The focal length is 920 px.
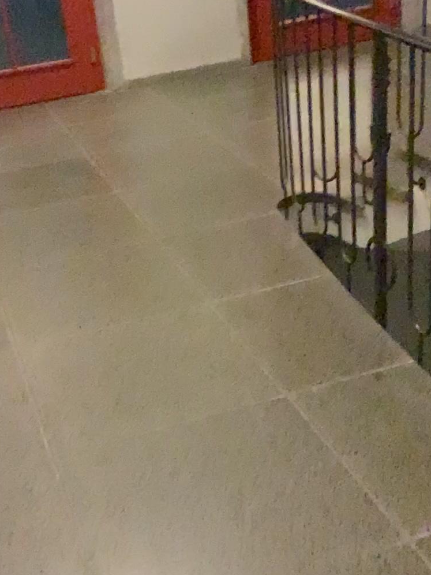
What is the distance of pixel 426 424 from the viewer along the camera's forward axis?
7.94ft

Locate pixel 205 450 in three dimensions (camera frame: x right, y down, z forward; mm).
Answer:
(-26, 429, 2414)

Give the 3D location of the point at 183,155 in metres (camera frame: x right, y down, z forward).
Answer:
(-0.16, -0.68, 4.79)

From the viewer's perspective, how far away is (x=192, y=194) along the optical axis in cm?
424

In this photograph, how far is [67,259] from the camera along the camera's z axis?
12.0 feet

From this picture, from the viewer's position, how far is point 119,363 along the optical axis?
2853mm

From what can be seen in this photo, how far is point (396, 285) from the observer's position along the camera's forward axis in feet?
9.08

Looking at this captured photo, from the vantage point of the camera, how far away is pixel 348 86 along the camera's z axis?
306 centimetres

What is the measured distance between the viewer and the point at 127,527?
2.16 metres

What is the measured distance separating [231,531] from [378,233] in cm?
108

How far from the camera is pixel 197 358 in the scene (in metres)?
2.84

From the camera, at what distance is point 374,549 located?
202 cm

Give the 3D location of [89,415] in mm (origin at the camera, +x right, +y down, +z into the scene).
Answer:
(-363, 366, 2608)
